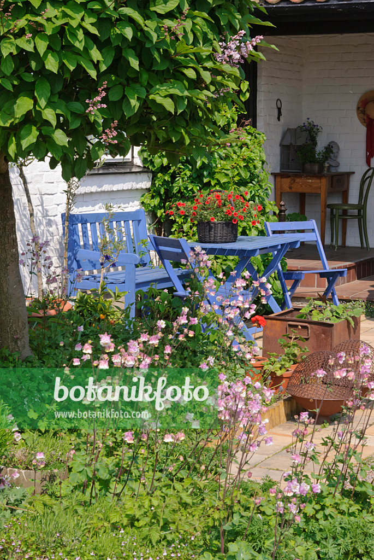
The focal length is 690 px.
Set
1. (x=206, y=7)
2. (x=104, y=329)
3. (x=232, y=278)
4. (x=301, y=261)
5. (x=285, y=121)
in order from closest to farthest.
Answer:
(x=206, y=7), (x=104, y=329), (x=232, y=278), (x=301, y=261), (x=285, y=121)

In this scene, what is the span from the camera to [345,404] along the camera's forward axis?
3.40 meters

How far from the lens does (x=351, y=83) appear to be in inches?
380

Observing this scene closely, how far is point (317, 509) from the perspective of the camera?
7.58ft

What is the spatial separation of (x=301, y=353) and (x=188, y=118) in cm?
196

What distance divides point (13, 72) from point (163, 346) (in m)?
1.69

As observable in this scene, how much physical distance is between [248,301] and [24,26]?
5.41 ft

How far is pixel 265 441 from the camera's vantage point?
206 cm

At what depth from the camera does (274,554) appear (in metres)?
2.08

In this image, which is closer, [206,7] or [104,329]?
[206,7]

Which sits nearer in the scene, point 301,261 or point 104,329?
point 104,329

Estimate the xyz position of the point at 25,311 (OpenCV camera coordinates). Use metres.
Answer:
(-0.83, 0.17, 3.58)

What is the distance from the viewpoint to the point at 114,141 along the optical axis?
104 inches

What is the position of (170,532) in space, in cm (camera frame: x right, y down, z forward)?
(-5, 81, 222)

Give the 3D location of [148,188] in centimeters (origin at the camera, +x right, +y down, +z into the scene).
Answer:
(-39, -92, 702)

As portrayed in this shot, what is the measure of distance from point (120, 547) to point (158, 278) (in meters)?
3.18

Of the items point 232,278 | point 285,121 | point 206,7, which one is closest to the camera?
point 206,7

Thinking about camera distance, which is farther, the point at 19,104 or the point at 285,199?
the point at 285,199

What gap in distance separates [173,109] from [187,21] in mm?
337

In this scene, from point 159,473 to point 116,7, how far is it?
1.67 m

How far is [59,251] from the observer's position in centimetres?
591

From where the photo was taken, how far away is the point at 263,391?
2293 millimetres

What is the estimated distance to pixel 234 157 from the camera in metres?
6.55
